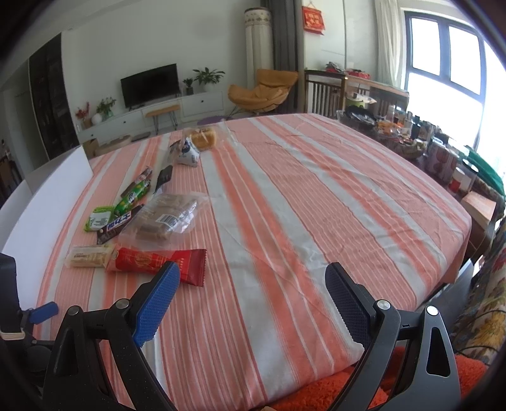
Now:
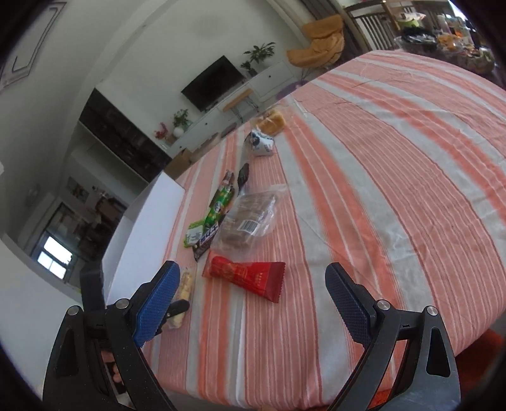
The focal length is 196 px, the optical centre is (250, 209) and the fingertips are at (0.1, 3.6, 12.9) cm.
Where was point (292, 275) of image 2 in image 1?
[212, 274]
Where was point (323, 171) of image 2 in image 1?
[246, 192]
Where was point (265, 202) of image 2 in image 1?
[186, 204]
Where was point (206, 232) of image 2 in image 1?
[115, 219]
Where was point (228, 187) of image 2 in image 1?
[146, 181]
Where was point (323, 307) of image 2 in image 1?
[249, 307]
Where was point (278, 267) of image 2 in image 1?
[200, 254]
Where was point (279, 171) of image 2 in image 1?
[201, 182]
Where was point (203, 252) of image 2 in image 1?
[108, 239]
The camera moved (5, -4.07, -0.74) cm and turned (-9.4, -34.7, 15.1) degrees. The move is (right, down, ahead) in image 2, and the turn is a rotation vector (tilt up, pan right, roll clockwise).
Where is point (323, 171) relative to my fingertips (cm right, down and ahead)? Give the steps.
Same point in image 1: (246, 192)
Lens distortion: too large to triangulate
Depth ~ 25.9 cm
Right of the camera ~ 10.3 cm
Down from the camera ~ -5.4 cm
From the fingertips = (right, down, depth) - fingertips = (10.3, -5.4, 25.9) - (0.1, 3.6, 12.9) = (10.2, -9.0, 13.0) cm
Between the fingers? no
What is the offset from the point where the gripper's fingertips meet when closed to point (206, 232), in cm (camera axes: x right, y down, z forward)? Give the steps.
Same point in image 1: (115, 219)
Lens distortion: too large to triangulate
Depth ~ 32.6 cm
Right of the camera ~ -7.4 cm
Down from the camera ~ 4.0 cm
From the fingertips = (right, down, depth) - fingertips = (-7.4, 4.0, 32.6) - (0.1, 3.6, 12.9) = (-7.5, 0.4, 19.7) cm
Between the fingers? no
